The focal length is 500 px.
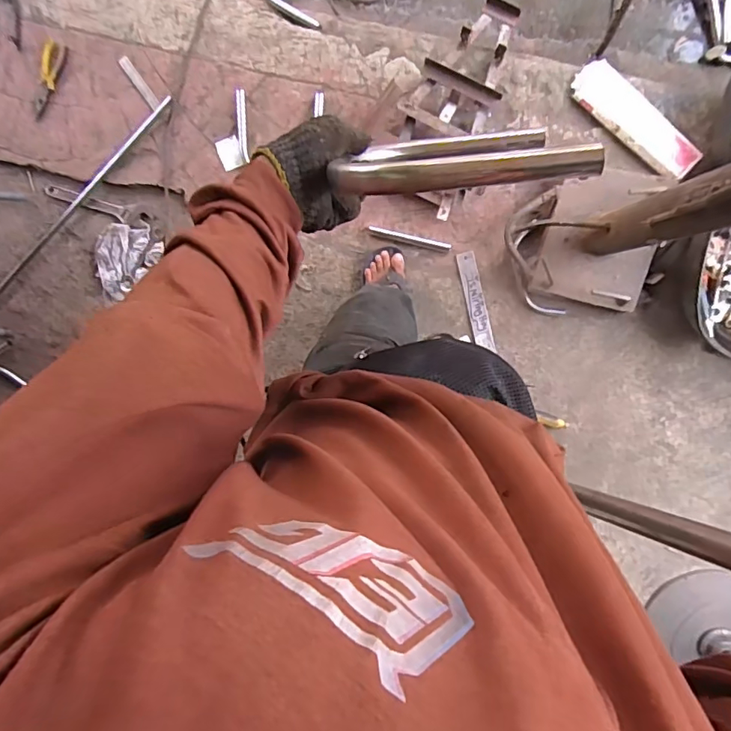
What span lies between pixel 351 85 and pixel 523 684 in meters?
1.307

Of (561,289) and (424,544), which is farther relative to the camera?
(561,289)

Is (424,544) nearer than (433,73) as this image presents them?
Yes

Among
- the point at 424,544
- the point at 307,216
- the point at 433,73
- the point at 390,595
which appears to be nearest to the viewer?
the point at 390,595

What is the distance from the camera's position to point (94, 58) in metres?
1.236

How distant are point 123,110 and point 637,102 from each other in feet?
4.028

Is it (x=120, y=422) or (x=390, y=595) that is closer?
(x=390, y=595)

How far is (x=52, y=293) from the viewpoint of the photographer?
1.374m

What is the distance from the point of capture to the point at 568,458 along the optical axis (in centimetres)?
126.7

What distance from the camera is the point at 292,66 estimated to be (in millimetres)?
1208

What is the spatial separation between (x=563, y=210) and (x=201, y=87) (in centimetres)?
92.1

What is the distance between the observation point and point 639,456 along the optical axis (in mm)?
1250

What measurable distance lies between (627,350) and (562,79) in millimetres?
657

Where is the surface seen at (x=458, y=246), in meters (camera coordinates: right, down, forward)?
(0.232, -0.296, 1.237)

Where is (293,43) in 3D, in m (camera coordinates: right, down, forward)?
(-0.173, -0.780, 1.202)

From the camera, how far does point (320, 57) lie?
1200 mm

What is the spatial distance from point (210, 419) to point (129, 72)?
1.319 m

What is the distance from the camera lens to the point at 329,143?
0.417 meters

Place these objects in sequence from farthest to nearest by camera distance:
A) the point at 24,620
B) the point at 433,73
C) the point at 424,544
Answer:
the point at 433,73 → the point at 424,544 → the point at 24,620

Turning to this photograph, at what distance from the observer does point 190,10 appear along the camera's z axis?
1.214 metres

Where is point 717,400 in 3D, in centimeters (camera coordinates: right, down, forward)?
(86.7, 8.6, 122.4)

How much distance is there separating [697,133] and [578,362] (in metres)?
0.593

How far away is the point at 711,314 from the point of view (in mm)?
1162
